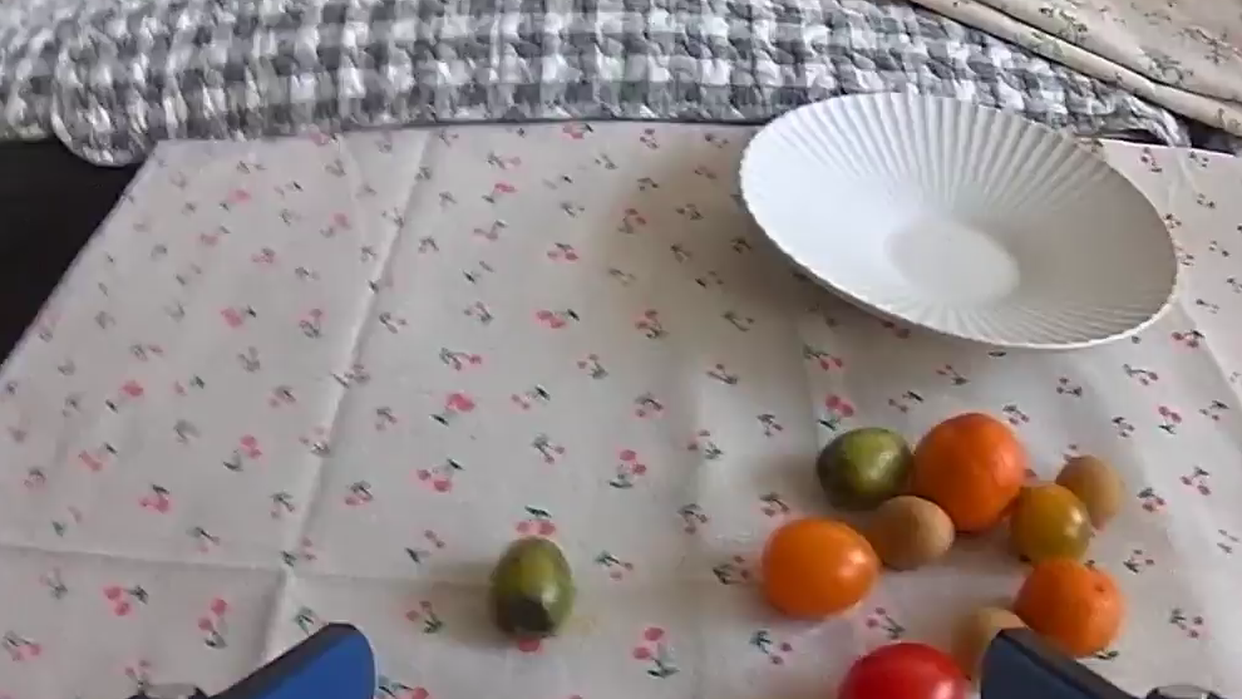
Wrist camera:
Which way should I slide the crop box to centre the white ribbed bowl at pixel (957, 218), right or left?
right
If this picture were projected onto a screen, which side would the cherry-print cloth at pixel (324, 372) be on for the audience in front: right or left?
left
